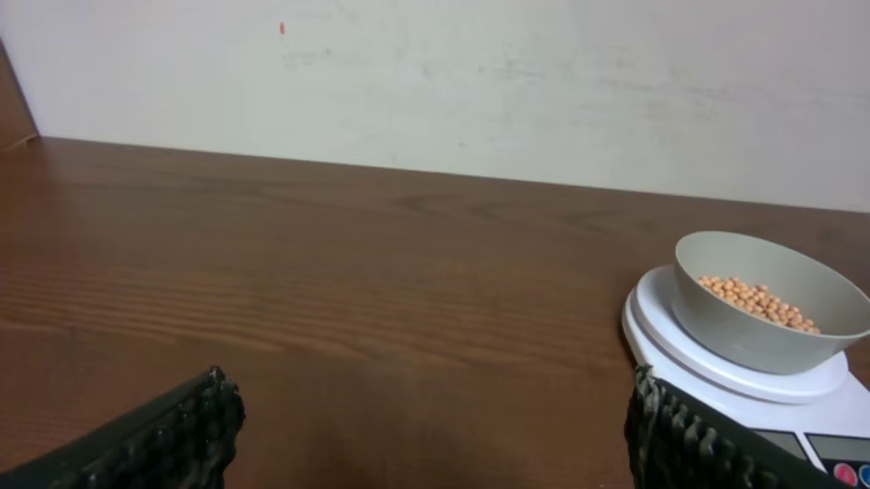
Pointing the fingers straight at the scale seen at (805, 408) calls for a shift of two hundred thirty-seven millimetres to the right and one hundred forty-seven millimetres down.
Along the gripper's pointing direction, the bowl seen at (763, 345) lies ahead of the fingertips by one hundred thirty-eight millimetres.
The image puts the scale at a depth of two hundred eighty-three millimetres.
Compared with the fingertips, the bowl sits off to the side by one hundred ninety-five millimetres to the right.
